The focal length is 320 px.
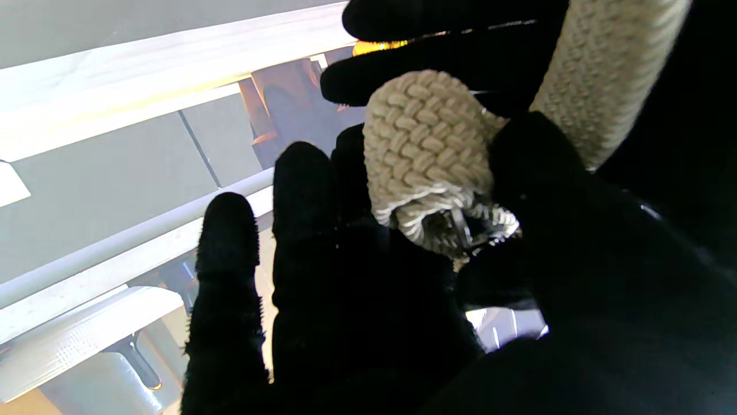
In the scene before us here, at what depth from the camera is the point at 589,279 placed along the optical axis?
0.173ft

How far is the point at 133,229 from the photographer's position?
0.983 feet

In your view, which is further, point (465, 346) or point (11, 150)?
point (11, 150)

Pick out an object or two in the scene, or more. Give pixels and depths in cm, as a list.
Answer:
- roll [426,150]: 8.1 cm

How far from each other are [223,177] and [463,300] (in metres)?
0.303

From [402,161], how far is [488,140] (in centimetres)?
2.3

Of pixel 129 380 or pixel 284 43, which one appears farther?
pixel 284 43

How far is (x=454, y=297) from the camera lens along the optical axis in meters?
0.113

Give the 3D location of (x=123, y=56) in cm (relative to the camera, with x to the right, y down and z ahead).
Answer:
(-22.7, -14.0, 28.8)

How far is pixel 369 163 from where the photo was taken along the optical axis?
0.307 ft

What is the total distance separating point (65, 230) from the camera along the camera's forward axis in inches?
10.78

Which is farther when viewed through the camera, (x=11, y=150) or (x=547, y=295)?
(x=11, y=150)

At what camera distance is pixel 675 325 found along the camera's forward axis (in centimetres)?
4.5

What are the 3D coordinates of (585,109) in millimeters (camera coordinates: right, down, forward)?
(62, -28, 89)

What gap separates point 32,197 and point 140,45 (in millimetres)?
164

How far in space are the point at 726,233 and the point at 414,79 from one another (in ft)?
0.279

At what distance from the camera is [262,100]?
1.165ft

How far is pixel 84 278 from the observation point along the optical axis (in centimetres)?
28.2
